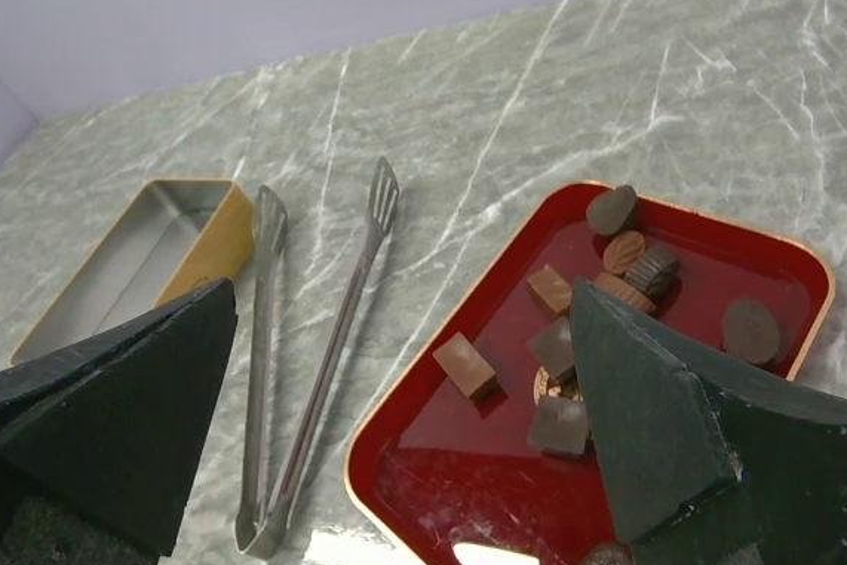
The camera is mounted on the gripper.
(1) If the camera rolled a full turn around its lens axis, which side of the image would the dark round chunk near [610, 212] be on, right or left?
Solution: right
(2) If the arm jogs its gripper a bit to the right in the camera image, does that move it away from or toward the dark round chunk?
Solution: toward
